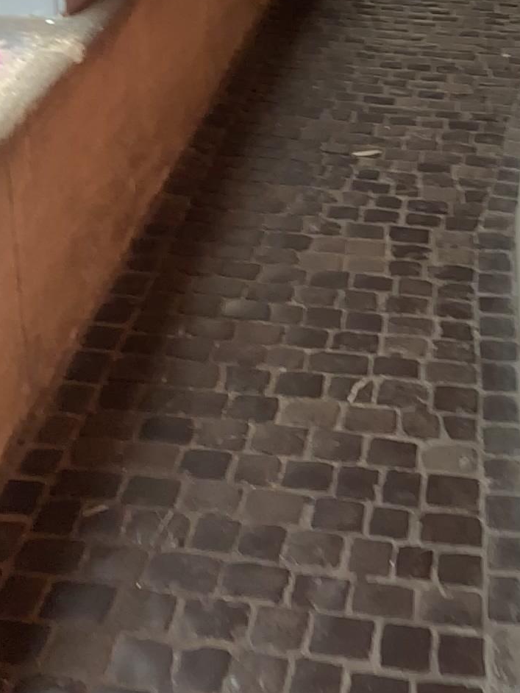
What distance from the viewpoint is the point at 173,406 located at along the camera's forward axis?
7.95 feet

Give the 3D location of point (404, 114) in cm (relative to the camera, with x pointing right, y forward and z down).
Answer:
(47, 378, -76)

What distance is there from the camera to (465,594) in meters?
1.98

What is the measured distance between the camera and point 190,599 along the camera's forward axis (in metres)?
1.98

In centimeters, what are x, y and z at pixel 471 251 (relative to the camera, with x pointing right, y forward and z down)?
(53, 295, -24)

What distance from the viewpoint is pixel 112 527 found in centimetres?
212

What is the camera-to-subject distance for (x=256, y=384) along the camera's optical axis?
249cm

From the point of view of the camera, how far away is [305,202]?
3.21m

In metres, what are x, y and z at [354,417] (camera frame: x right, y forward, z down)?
(0.19, 2.39, 0.14)

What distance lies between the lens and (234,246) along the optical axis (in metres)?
2.99

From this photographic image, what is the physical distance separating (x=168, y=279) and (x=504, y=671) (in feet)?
4.39

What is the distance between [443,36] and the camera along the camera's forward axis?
14.7 ft

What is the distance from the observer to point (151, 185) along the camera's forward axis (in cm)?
311
